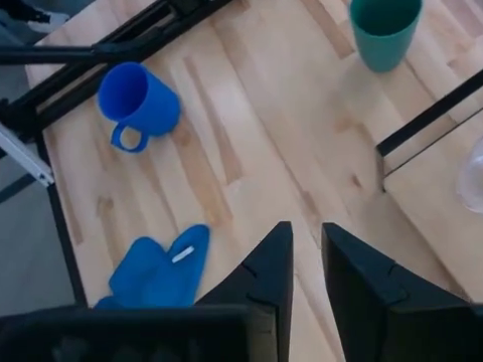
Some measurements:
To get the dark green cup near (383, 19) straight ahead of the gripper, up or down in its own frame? Move up.
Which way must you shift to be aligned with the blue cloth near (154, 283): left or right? Left!
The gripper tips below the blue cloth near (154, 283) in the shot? No.
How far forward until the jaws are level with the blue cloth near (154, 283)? Around 28.2 cm to go.
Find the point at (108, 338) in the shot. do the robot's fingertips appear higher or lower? In the shot, the robot's fingertips appear higher than the point at (108, 338).
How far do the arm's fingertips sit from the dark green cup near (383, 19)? 38.5 cm in a straight line.
